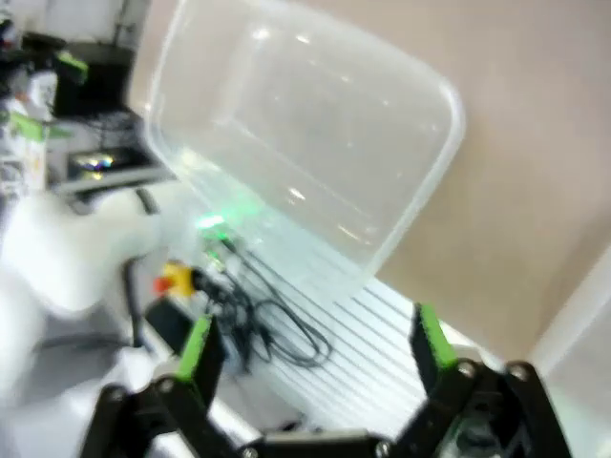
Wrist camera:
Query: From where this photo was taken, how far away is point (x=537, y=119)?
[A] 248 mm
[B] 167 mm
Result: [A] 248 mm
Query: Which one is farther, camera-wise: the tub near (x=316, y=124) or point (x=128, y=202)?
[A] point (x=128, y=202)
[B] the tub near (x=316, y=124)
Result: [A] point (x=128, y=202)
Query: Between point (x=549, y=213) and point (x=125, y=138), which is at greater depth?
[A] point (x=125, y=138)
[B] point (x=549, y=213)
Result: [A] point (x=125, y=138)
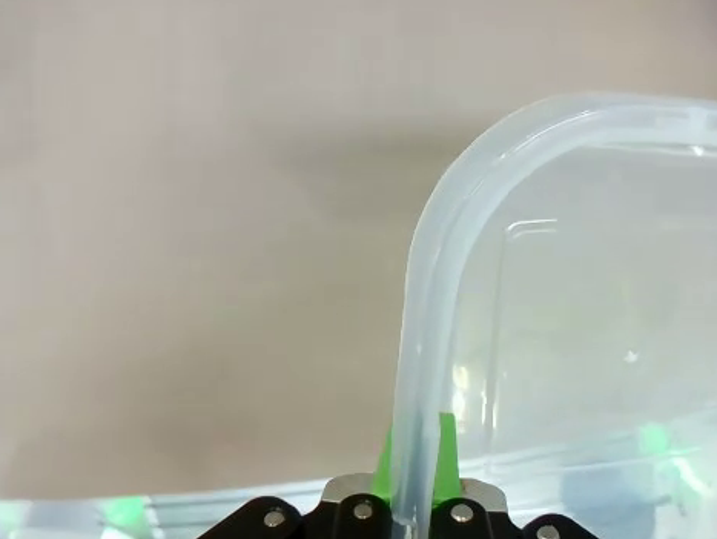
Query: From where this photo was taken, how far away is point (x=86, y=274)?
[A] 363 mm
[B] 257 mm
[C] 182 mm
Result: [A] 363 mm
